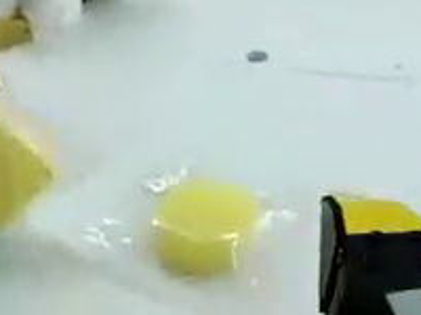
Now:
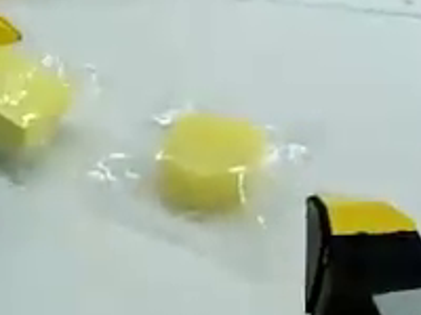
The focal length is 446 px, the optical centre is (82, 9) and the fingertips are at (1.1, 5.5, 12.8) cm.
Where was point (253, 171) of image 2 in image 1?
[246, 237]
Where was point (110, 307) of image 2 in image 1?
out of view
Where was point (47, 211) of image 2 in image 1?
[37, 274]
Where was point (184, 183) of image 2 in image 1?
[178, 249]
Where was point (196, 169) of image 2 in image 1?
[190, 235]
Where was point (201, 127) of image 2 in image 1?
[194, 193]
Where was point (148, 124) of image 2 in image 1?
[142, 191]
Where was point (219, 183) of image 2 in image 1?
[213, 249]
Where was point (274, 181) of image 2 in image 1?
[266, 246]
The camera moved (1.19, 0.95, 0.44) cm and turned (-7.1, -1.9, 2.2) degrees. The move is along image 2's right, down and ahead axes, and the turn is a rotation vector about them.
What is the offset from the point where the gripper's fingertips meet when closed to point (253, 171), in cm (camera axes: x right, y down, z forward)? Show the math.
In image 1: (246, 237)
Lens distortion: too large to triangulate
Depth by eye ≈ 27.0 cm
Right of the camera ≈ 11.5 cm
Down from the camera ≈ 10.9 cm
Offset = (right, down, depth) - fingertips = (11.5, 10.9, 27.0) - (1.1, 5.5, 12.8) = (10.4, 5.4, 14.2) cm
Would closing now pinch that exact spot? no
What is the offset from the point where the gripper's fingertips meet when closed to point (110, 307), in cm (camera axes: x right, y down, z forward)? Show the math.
In image 1: out of view, so can't triangulate
Depth by eye ≈ 22.6 cm
Right of the camera ≈ 1.7 cm
Down from the camera ≈ 18.2 cm
Offset = (right, down, depth) - fingertips = (1.7, 18.2, 22.6) - (1.1, 5.5, 12.8) = (0.6, 12.7, 9.8) cm
Would closing now pinch that exact spot? no
